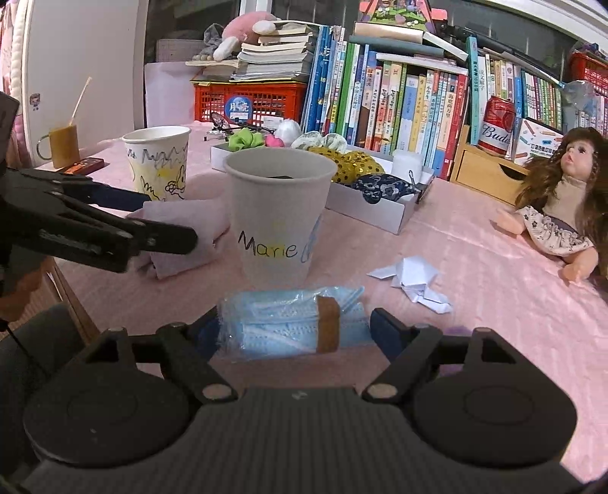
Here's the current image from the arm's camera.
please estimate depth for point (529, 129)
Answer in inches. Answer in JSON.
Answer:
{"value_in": 15.0}
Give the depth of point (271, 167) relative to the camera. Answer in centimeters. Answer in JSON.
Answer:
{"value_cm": 21.3}
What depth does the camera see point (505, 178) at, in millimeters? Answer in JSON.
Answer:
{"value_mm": 444}
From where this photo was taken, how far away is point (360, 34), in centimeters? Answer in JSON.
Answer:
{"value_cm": 50.6}
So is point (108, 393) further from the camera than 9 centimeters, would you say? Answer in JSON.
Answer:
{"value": false}
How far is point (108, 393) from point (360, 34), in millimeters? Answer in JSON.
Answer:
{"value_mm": 706}
